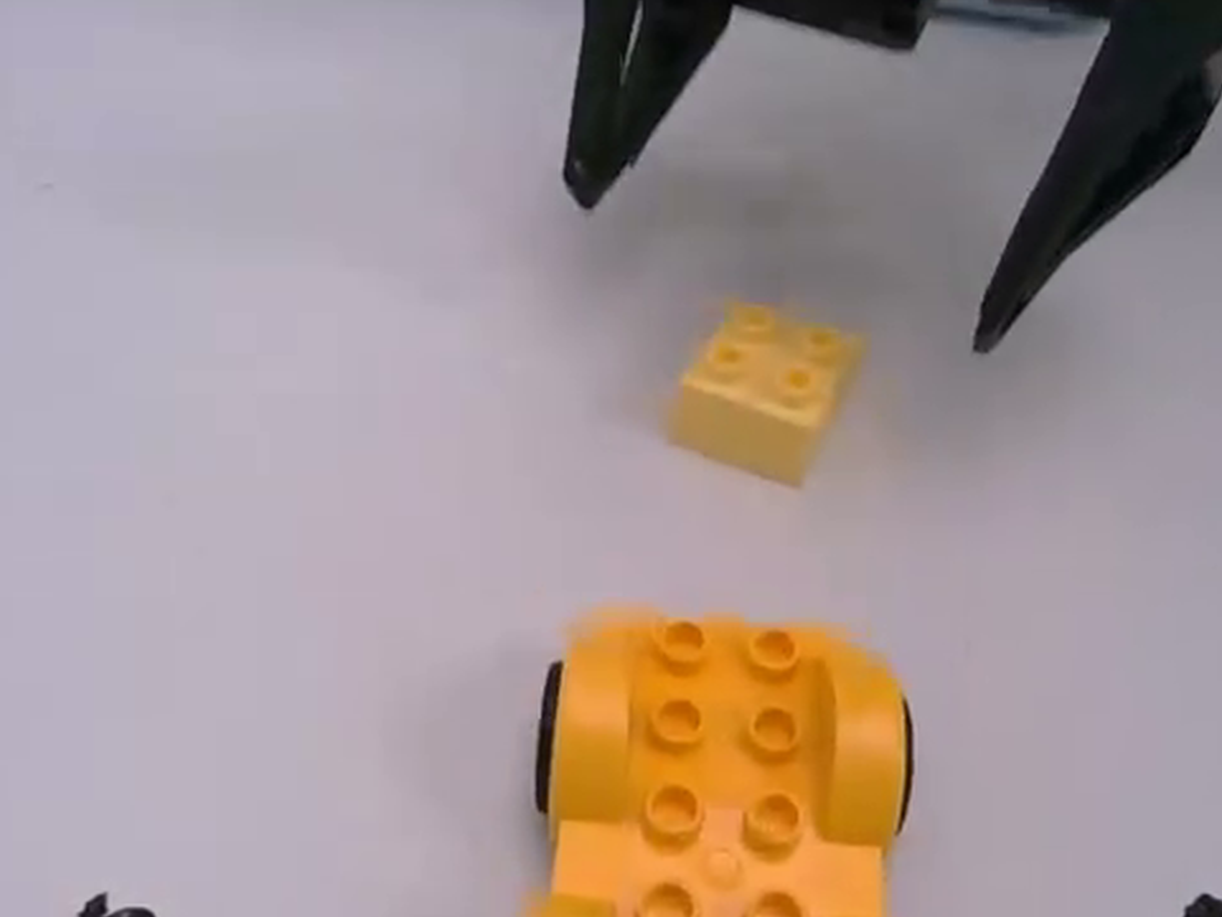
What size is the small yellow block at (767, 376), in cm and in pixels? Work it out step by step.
Real span ≈ 3.6 cm
Opposite edges: (733, 463), (789, 321)
Apparent span = √((789 - 733)² + (463 - 321)²) = 153 px
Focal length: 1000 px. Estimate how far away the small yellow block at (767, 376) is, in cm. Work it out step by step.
Depth = focal length · real span / apparent span = 1000 · 3.6 / 153 = 23.5 cm
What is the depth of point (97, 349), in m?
0.25
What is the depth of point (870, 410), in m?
0.25
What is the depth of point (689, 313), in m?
0.27
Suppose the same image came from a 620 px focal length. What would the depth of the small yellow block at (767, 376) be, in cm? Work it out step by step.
Depth = focal length · real span / apparent span = 620 · 3.6 / 153 = 14.6 cm
